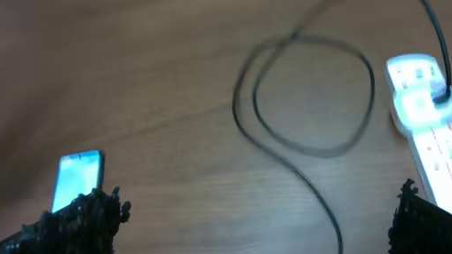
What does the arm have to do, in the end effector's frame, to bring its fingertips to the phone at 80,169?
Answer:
27.8 cm left; 20.7 cm down; 28.6 cm forward
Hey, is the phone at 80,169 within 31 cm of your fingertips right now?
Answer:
no
